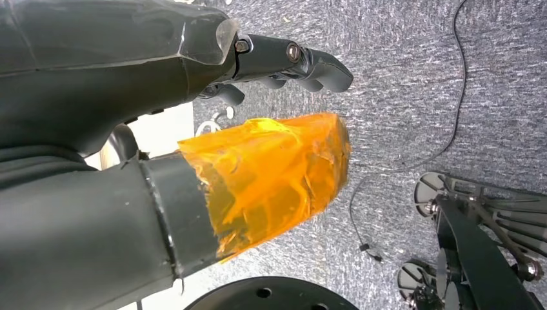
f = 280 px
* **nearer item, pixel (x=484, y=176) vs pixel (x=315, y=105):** pixel (x=484, y=176)
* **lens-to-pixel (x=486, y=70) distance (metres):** 0.413
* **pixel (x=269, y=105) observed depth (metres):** 0.780
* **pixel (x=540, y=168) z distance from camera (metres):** 0.385
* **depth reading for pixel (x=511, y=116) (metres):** 0.399
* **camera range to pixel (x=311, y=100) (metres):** 0.671
